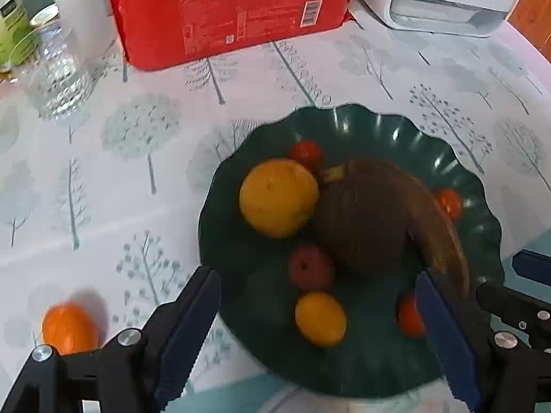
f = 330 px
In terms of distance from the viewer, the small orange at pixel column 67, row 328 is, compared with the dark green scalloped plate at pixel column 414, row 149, closer.
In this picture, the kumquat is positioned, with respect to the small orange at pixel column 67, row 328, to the right.
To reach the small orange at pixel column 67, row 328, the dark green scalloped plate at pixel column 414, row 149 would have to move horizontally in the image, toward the left.
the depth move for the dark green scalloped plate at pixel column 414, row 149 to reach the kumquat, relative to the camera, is closer
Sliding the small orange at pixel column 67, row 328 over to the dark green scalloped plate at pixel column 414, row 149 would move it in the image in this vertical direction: up.
